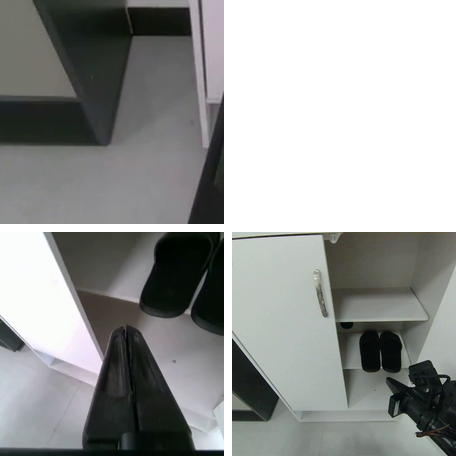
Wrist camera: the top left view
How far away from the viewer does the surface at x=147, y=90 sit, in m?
Looks like 0.827 meters.

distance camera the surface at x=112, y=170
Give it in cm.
74.6 centimeters, roughly.

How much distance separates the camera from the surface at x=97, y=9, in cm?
70.4 centimeters.

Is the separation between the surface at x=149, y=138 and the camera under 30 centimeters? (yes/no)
no

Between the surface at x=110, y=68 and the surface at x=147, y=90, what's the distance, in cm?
About 9.5 centimeters apart.

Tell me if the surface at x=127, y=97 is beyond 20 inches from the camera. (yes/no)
yes

